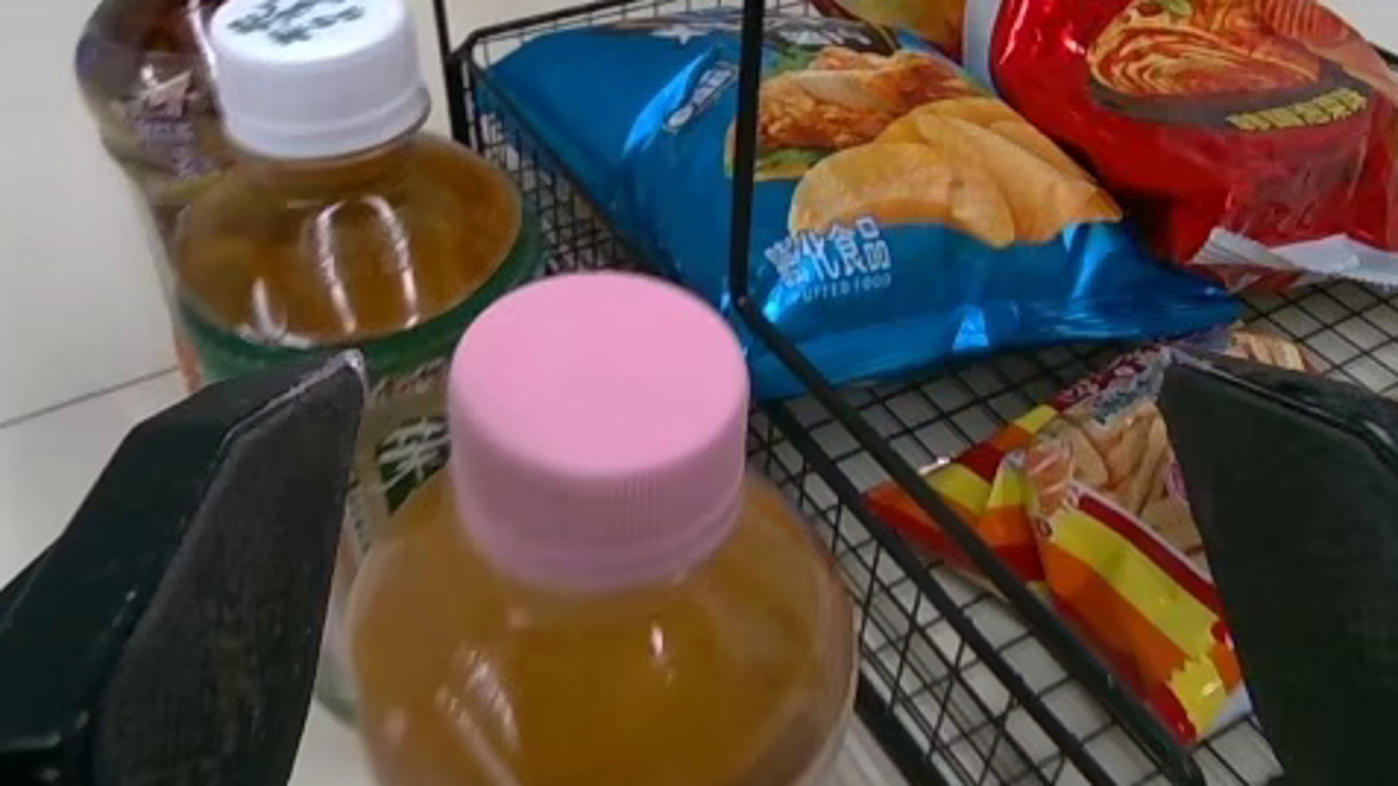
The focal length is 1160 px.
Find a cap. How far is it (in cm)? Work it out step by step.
Position in the image: (593, 385)
Endpoints: (597, 274), (597, 590)
Span in the image = 590 - 274 = 316 px
Physical span ~ 3.2 cm
Depth = focal length * physical span / span in the image = 1160 * 3.2 / 316 = 11.7 cm
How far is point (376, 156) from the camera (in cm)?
17.4
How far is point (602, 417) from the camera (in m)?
0.11
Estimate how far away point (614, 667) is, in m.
0.12
